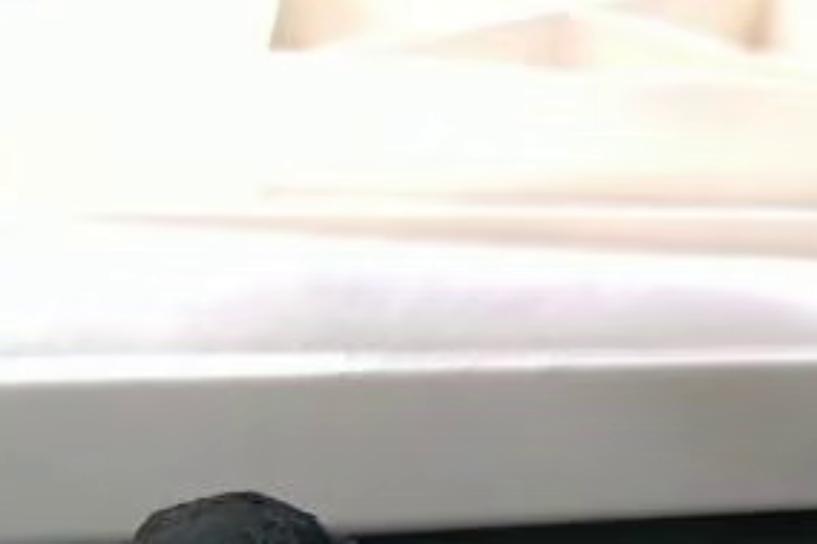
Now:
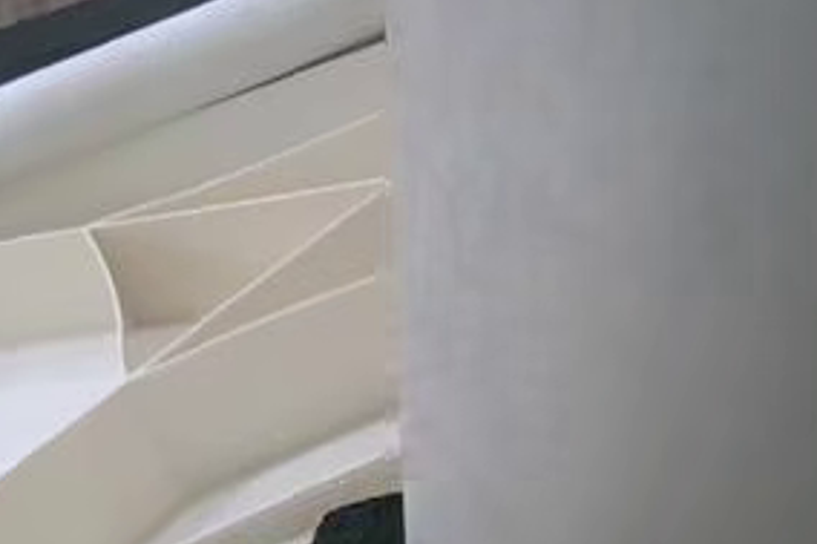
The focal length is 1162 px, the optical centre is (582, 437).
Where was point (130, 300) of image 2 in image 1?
[281, 18]
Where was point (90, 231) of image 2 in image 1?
out of view
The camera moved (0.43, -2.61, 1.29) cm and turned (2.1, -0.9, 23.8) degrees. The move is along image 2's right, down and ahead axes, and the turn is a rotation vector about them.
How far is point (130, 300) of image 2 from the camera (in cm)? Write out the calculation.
Same point in image 1: (281, 18)
Lens distortion: small
Corrected for the turn = (281, 18) rotated by (-2.1, 0.9, -23.8) degrees = (170, 216)
Shift in y = 216 - 300 = -84 px
Pixels from centre = 216 - 437 = -221 px
Depth = (focal length × move down - pixels from centre × move ahead) / shift = (1162 × (-2.61) - (-221) × 1.29) / (-84) = (-3032.82 - (-285.09)) / (-84) = -2747.73 / (-84) = 32.7 cm
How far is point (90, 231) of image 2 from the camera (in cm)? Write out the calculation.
Same point in image 1: out of view, so can't triangulate
Depth ≈ 31.4 cm
